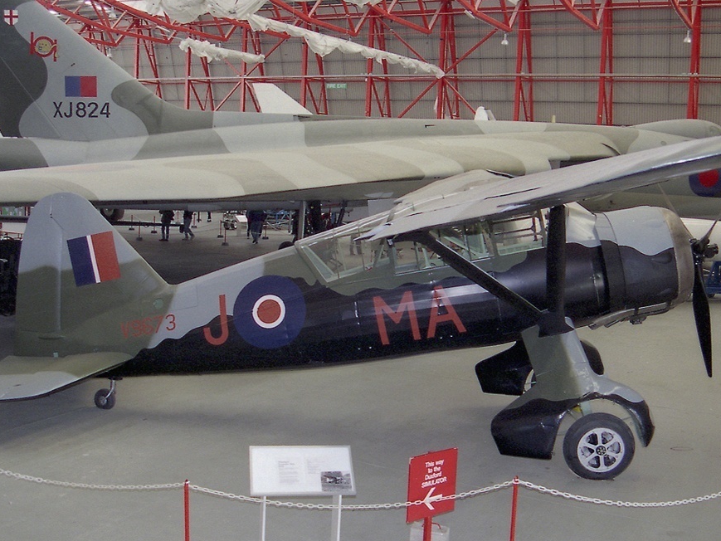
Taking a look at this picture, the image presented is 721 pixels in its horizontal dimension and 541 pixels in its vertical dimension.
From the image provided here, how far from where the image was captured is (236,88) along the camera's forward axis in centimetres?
3615

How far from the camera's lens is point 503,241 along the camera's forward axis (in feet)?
20.8

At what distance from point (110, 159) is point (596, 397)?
9873 mm

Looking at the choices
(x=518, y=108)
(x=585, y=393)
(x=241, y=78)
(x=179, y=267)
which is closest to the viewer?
(x=585, y=393)

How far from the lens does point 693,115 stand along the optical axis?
2537 centimetres

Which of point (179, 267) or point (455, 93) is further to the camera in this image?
point (455, 93)

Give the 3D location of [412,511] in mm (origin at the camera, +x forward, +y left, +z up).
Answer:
(4284, -295, -1361)

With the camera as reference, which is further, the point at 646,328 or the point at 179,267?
the point at 179,267

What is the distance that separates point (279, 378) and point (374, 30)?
28818mm

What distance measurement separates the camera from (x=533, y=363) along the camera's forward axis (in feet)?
20.2

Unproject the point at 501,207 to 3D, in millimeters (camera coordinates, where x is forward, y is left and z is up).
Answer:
(4913, -908, 408)

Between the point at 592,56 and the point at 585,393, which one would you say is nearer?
the point at 585,393

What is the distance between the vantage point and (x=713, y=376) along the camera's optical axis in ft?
27.7

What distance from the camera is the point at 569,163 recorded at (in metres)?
13.4

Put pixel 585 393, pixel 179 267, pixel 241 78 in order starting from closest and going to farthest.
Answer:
pixel 585 393 < pixel 179 267 < pixel 241 78

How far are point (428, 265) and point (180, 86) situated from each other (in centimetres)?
4340

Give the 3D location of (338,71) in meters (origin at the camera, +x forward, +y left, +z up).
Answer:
(39.66, 1.15, 10.25)

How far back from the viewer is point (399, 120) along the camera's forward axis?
14330 millimetres

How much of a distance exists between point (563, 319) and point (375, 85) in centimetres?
3312

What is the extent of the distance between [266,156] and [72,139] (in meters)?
3.84

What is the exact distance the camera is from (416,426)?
700 cm

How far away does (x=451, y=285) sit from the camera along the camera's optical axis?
6326 mm

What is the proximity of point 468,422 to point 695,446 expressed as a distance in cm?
196
